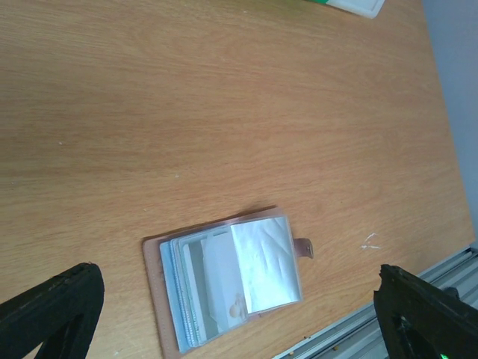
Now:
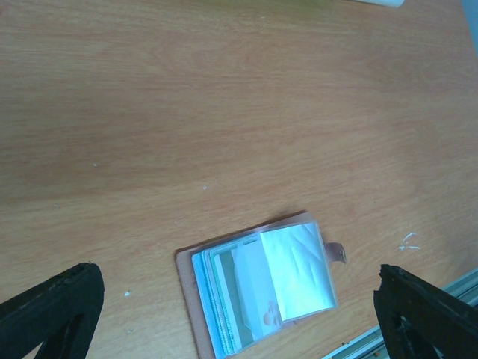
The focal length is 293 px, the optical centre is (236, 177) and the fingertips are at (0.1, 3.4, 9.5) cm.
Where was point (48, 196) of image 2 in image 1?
[5, 172]
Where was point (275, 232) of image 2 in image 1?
[246, 225]
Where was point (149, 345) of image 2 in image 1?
[108, 336]
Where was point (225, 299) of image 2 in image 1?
[192, 290]
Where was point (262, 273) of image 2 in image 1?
[231, 265]
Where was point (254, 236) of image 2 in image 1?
[224, 228]
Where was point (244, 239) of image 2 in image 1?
[214, 230]
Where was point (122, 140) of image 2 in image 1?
[92, 120]
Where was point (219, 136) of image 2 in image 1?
[195, 125]
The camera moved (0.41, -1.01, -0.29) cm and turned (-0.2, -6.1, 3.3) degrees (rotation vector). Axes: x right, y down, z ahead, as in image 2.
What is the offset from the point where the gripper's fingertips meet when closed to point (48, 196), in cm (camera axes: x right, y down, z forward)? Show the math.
In image 1: (5, 172)
Lens distortion: small
With the camera's turn undone = (5, 172) rotated by (0.2, 6.1, -3.3) degrees = (52, 183)
Shift in y = 183 - 196 = -13 px
Pixels from centre = 183 - 177 = 6 px
Depth = (focal length × move down - pixels from centre × move ahead) / shift = (293 × (-1.01) - 6 × (-0.29)) / (-13) = (-295.93 - (-1.74)) / (-13) = -294.19 / (-13) = 22.6 cm
Right of the camera = (x - centre x) × depth / focal length = (48 - 236) × 22.6 / 293 = -14.5 cm
Down from the camera = (y - centre y) × depth / focal length = (196 - 177) × 22.6 / 293 = 1.5 cm
Offset = (right, down, depth) - fingertips = (-14.5, 1.5, 22.6) - (0.1, 3.4, 9.5) = (-14.6, -1.9, 13.1) cm
Would closing now pinch that exact spot? no
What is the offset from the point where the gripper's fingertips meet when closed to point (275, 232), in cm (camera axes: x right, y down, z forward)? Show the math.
In image 1: (246, 225)
Lens distortion: small
With the camera's turn undone = (246, 225) rotated by (0.2, 6.1, -3.3) degrees = (280, 223)
Shift in y = 223 - 232 = -9 px, too small to triangulate
Estimated depth ≈ 29.7 cm
Right of the camera = (x - centre x) × depth / focal length = (275 - 236) × 29.7 / 293 = 4.0 cm
Down from the camera = (y - centre y) × depth / focal length = (232 - 177) × 29.7 / 293 = 5.6 cm
Offset = (right, down, depth) - fingertips = (4.0, 5.6, 29.7) - (0.1, 3.4, 9.5) = (3.9, 2.2, 20.2) cm
Would closing now pinch that exact spot? no
